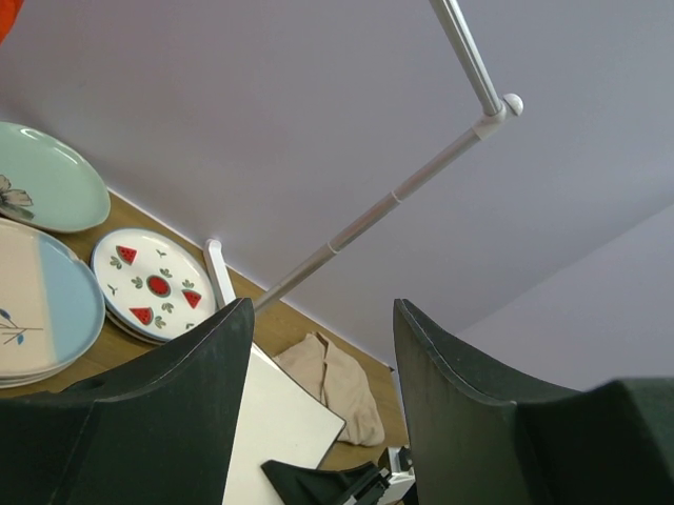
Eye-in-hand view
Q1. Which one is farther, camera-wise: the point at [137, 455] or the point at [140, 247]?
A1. point at [140, 247]

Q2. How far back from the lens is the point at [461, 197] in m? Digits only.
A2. 0.827

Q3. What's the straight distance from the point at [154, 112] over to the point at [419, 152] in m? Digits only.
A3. 0.453

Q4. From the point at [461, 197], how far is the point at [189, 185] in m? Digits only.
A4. 0.523

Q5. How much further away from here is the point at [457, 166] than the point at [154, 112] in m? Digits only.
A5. 0.134

